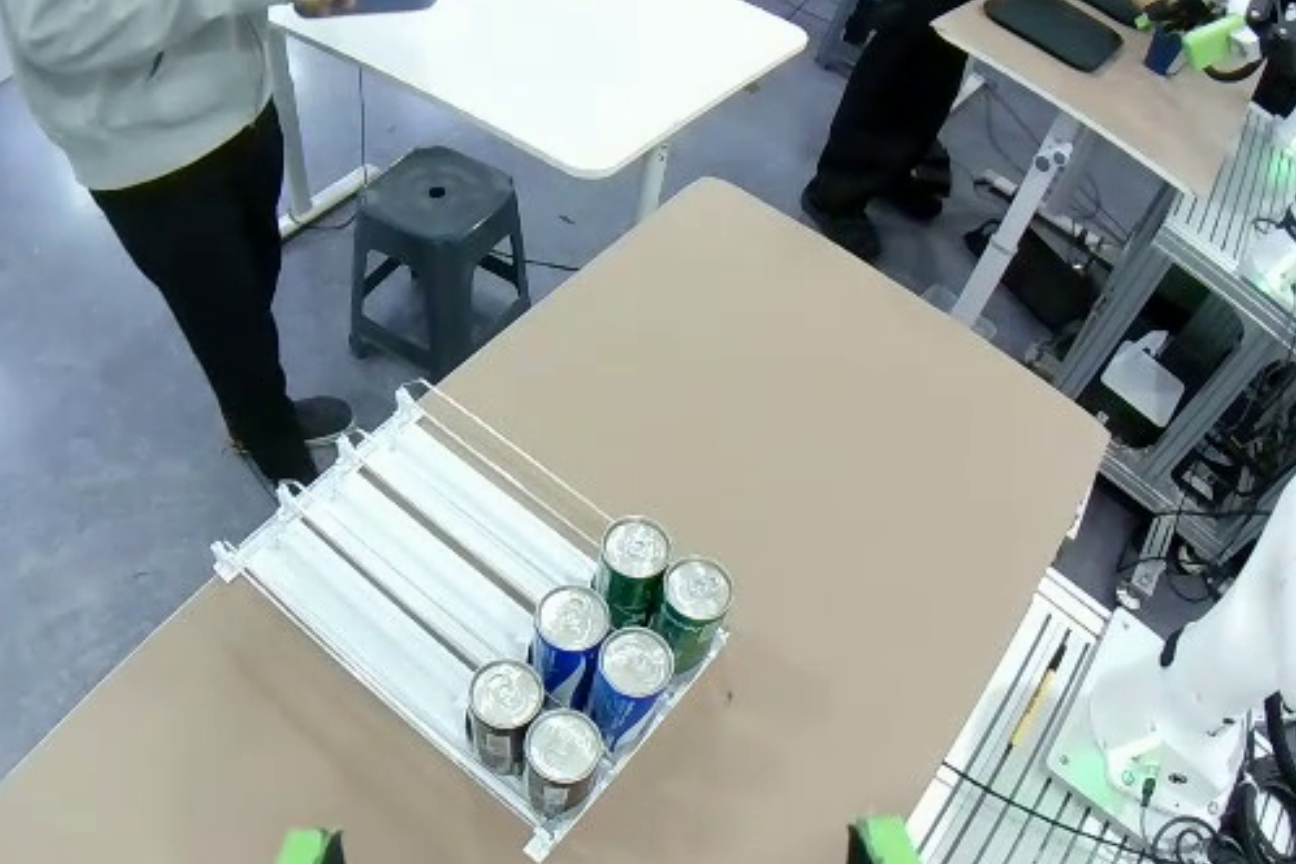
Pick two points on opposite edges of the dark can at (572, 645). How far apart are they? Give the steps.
Real size ~ 4.5 cm
Edges: (534, 633), (596, 653)
Size in the image = sqrt((596 - 534)**2 + (653 - 633)**2) = 65 px
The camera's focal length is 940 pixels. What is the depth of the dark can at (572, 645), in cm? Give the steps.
Depth = focal length * real size / size in the image = 940 * 4.5 / 65 = 65.1 cm
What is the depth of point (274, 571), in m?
0.784
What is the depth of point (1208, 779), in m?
0.856
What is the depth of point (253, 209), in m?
1.240
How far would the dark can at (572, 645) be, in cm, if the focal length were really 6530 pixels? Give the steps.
Depth = focal length * real size / size in the image = 6530 * 4.5 / 65 = 452.1 cm
